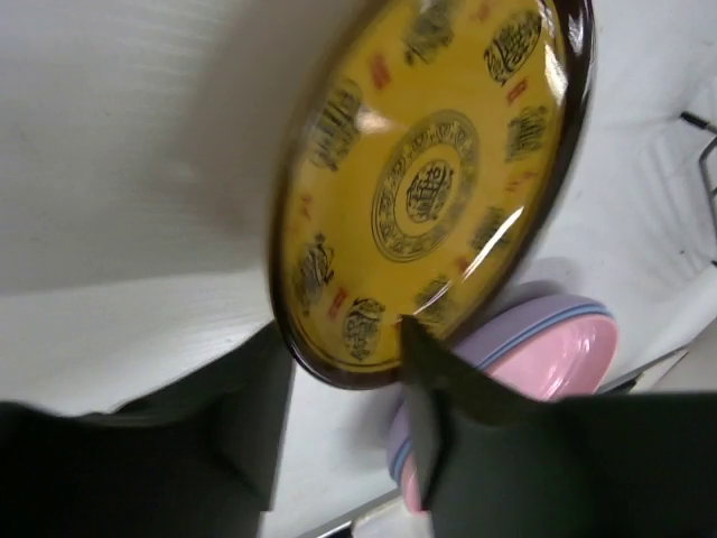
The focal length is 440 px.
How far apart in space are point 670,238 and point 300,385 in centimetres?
33.7

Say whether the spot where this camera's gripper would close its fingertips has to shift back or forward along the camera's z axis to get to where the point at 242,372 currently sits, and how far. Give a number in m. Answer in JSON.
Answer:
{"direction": "back", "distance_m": 0.057}

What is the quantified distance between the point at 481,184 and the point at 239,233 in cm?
9.4

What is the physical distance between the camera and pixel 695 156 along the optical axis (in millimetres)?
279

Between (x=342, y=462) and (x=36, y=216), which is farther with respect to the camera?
(x=342, y=462)

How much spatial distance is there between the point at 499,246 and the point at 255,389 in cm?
14.0

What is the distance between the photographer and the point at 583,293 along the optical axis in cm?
34.0

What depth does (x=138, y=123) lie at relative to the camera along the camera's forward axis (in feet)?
0.337

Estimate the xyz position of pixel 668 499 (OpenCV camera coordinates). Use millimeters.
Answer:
(21, 15, 30)

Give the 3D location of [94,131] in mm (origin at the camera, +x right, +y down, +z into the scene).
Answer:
(-61, -33, 99)

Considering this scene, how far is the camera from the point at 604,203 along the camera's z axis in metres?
0.257

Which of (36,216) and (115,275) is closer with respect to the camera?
(36,216)

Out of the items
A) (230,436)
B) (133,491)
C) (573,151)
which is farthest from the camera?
(573,151)

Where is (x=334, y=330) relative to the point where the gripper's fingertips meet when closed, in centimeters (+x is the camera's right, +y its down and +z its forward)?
(-0.3, 0.2, -0.2)

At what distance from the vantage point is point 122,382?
0.508ft

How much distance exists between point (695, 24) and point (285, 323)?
0.704 feet

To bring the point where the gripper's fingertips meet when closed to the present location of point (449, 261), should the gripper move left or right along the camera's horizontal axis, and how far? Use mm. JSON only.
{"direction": "right", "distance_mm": 43}

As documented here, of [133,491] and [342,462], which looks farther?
[342,462]

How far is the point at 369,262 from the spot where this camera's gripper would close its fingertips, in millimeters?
22

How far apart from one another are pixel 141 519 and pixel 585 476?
0.045 metres

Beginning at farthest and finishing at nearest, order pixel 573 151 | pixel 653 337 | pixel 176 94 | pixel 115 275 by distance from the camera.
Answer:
1. pixel 653 337
2. pixel 573 151
3. pixel 115 275
4. pixel 176 94

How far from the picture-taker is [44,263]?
113 millimetres

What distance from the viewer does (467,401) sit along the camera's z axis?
75 mm

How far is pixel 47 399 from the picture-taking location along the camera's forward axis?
0.143 metres

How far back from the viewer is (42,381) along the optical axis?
5.39 inches

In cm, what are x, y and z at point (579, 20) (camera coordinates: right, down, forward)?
(7.1, -8.3, 14.1)
